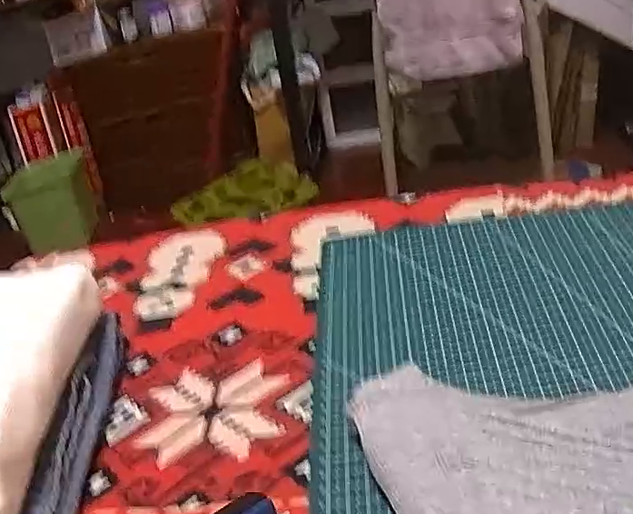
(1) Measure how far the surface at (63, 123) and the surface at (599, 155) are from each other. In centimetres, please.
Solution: 152 centimetres
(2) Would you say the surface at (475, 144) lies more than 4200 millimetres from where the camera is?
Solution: no
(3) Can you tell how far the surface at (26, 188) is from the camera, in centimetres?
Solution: 169 centimetres
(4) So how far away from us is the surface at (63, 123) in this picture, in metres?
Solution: 1.90 metres
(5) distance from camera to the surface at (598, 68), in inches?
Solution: 63 inches
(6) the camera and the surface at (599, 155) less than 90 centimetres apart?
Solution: no
